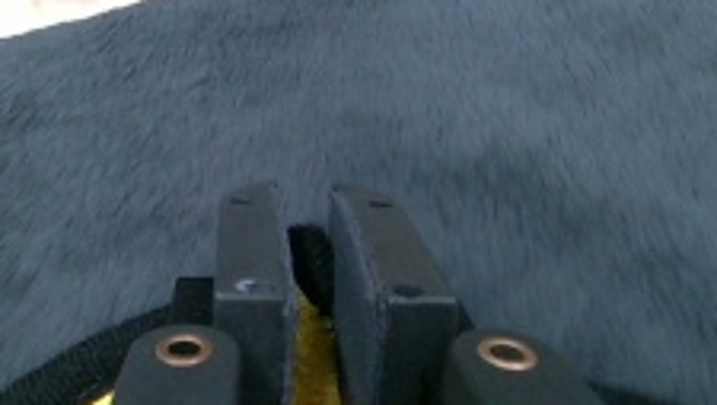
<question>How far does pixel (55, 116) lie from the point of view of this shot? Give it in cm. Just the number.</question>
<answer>14.7</answer>
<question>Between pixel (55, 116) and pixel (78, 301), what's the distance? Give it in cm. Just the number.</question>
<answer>4.3</answer>
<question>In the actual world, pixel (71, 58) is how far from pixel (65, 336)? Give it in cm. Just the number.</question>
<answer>6.5</answer>
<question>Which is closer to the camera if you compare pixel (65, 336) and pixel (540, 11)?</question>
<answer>pixel (65, 336)</answer>
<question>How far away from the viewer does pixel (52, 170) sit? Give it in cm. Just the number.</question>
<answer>14.2</answer>
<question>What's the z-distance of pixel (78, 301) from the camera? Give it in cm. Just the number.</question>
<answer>13.4</answer>
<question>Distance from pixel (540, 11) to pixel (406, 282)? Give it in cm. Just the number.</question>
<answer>12.3</answer>
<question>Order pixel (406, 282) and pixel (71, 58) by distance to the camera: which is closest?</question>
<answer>pixel (406, 282)</answer>
